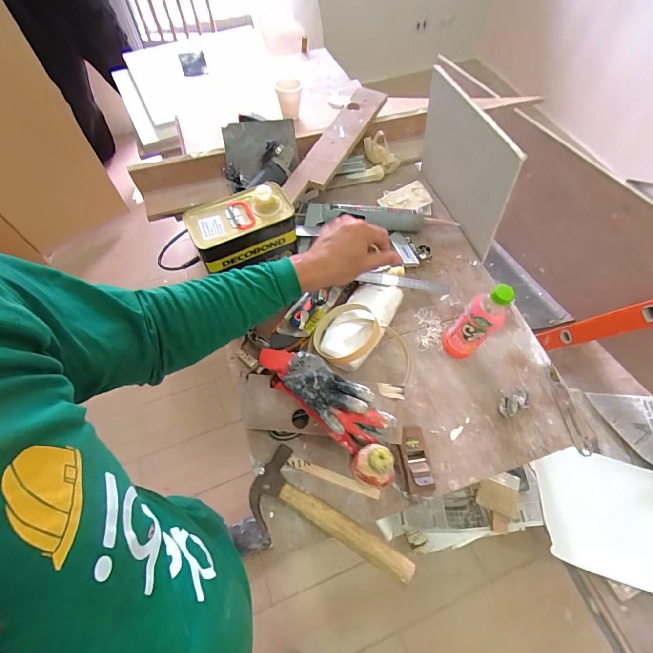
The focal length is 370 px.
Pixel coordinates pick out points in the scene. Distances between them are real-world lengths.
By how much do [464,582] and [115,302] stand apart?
1.373 metres

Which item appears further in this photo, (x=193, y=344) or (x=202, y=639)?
(x=193, y=344)

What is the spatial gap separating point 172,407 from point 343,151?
118.7 cm

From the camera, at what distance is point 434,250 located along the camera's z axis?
90.1cm

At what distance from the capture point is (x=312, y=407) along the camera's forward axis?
60.6cm

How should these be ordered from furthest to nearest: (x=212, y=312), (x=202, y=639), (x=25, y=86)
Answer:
1. (x=25, y=86)
2. (x=212, y=312)
3. (x=202, y=639)

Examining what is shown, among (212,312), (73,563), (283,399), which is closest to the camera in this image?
(73,563)

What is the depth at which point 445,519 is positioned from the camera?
1.123 meters

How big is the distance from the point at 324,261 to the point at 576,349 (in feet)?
5.191

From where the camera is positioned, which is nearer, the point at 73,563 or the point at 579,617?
the point at 73,563

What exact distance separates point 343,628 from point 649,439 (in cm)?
130.4

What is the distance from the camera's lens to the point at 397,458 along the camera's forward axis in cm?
64.5

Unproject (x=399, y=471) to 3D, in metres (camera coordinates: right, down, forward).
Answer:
(0.127, 0.251, 0.641)

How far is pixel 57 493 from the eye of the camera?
0.209 m

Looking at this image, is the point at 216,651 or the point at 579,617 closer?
the point at 216,651

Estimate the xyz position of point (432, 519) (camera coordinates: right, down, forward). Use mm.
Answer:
(325, 594, 1141)

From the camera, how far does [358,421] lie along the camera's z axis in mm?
600

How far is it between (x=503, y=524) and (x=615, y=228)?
1029 millimetres

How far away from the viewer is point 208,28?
216.9 centimetres

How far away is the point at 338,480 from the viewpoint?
64.4cm

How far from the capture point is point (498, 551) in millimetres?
1249

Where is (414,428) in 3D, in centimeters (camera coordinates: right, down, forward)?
(15.5, 18.1, 65.8)

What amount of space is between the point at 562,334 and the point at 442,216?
52.0cm
